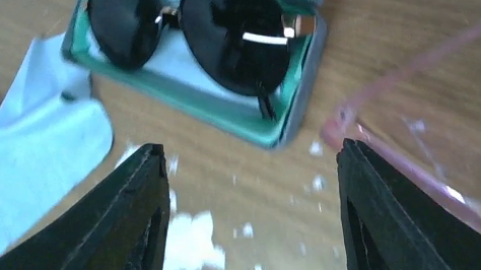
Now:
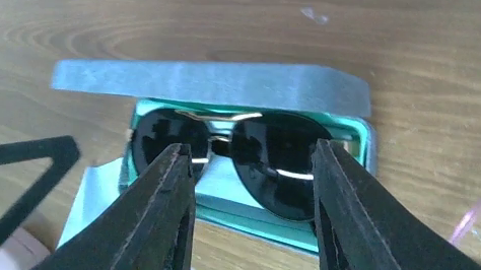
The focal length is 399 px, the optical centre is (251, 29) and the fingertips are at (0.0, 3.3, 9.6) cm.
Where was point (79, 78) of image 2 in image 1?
out of view
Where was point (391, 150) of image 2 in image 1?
[338, 37]
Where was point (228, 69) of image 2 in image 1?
out of view
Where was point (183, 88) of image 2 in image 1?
out of view
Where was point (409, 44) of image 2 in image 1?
out of view
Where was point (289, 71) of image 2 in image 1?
out of view
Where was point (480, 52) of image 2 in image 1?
out of view
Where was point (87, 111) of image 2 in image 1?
out of view
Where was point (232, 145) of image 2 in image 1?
[183, 17]
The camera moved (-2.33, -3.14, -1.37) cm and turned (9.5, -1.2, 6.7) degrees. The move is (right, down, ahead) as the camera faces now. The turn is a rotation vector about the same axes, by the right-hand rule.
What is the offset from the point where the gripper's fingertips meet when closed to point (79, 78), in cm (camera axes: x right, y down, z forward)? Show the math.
In image 1: out of view, so can't triangulate
Estimated depth ≈ 20.2 cm
Right of the camera = (x - centre x) · depth / focal length = (79 - 251) · 20.2 / 399 = -8.7 cm
Down from the camera = (y - centre y) · depth / focal length = (78 - 29) · 20.2 / 399 = 2.5 cm
From the fingertips = (right, down, depth) - fingertips = (-8.7, 2.5, 20.2) - (0.0, 3.3, 9.6) = (-8.7, -0.8, 10.6) cm
Between the fingers? no
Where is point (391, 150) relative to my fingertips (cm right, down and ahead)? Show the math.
In image 1: (338, 37)
Lens distortion: small
Without the rotation = (338, 37) rotated by (-9.5, 1.2, -6.7) degrees = (352, 93)
Disparity in y = 93 - 150 = -57 px
Pixels from centre = 93 - 29 = 64 px
Depth = (focal length · move down - pixels from centre · move ahead) / disparity = (399 · (-3.14) - 64 · (-1.37)) / (-57) = (-1252.86 - (-87.68)) / (-57) = -1165.18 / (-57) = 20.4 cm
Right of the camera = (x - centre x) · depth / focal length = (391 - 251) · 20.4 / 399 = 7.2 cm
Down from the camera = (y - centre y) · depth / focal length = (150 - 29) · 20.4 / 399 = 6.2 cm
From the fingertips = (right, down, depth) - fingertips = (7.2, 6.2, 20.4) - (0.0, 3.3, 9.6) = (7.2, 2.9, 10.8) cm
Between the fingers? no
